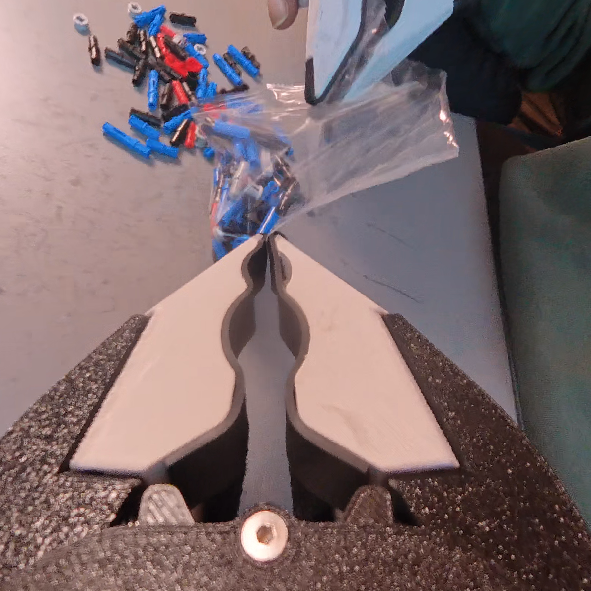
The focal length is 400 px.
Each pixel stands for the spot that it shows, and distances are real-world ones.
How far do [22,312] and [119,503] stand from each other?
0.378 ft

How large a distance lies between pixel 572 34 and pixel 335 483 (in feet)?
1.38

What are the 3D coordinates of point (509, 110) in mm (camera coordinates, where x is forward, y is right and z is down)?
(367, 192, -168)

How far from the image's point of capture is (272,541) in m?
0.06

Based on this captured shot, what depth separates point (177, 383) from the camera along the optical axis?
7.8cm

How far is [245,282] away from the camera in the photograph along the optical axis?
109 millimetres

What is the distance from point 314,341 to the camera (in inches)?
3.57

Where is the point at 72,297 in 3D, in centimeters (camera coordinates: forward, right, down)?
(15.3, -8.8, 0.1)

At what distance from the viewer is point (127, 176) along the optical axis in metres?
0.18

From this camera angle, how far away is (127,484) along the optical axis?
6.2 cm

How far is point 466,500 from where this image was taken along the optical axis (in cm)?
6.3

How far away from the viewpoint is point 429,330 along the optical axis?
23.5 cm

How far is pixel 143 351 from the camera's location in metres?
0.09

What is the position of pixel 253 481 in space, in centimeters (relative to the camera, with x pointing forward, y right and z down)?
(15.9, -1.7, 7.3)

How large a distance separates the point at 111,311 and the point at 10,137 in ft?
0.29
